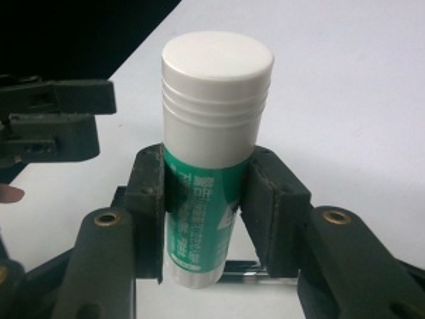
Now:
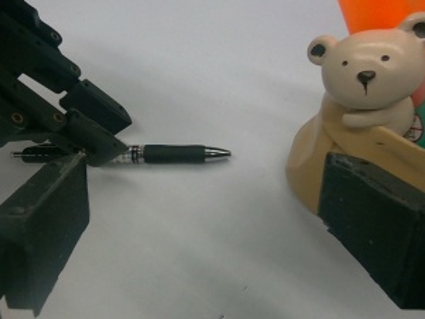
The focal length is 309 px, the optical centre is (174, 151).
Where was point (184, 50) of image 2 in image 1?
[327, 131]
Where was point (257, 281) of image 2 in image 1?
out of view
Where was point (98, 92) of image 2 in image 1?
moved
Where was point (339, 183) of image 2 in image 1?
on the gripper
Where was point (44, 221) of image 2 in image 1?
on the gripper
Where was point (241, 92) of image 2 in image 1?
[420, 179]
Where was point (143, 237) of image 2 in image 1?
out of view
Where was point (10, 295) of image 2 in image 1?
on the gripper
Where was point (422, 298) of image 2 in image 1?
on the gripper
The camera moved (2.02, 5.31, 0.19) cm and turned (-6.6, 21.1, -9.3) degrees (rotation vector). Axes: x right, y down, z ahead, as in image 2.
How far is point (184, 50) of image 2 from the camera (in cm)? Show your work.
Same point in image 1: (327, 131)
Lens distortion: small
Without the rotation = (327, 131) rotated by (6.6, -21.1, 9.3) degrees = (207, 113)
Shift in y = 113 - 50 = 63 px
Pixels from centre = 113 - 151 = -38 px
Depth = (focal length × move down - pixels from centre × move ahead) / shift = (309 × 5.31 - (-38) × 0.19) / 63 = (1640.79 - (-7.22)) / 63 = 1648.01 / 63 = 26.2 cm
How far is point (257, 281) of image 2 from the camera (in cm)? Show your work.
Same point in image 1: out of view, so can't triangulate
Depth ≈ 15.2 cm
